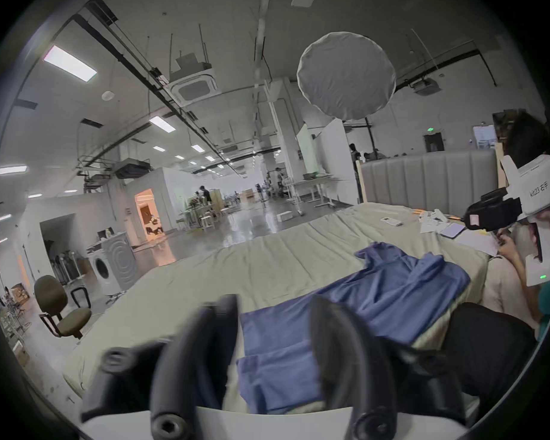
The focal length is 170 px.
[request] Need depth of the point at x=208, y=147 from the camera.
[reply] Around 710.1 centimetres.
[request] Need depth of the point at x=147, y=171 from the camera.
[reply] Around 584.7 centimetres.
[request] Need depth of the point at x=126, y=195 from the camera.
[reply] Around 562.7 centimetres.
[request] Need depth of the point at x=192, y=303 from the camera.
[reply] Around 57.3 centimetres.
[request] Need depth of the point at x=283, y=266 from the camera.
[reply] Around 71.4 centimetres.
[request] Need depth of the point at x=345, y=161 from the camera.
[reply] Around 295.9 centimetres.
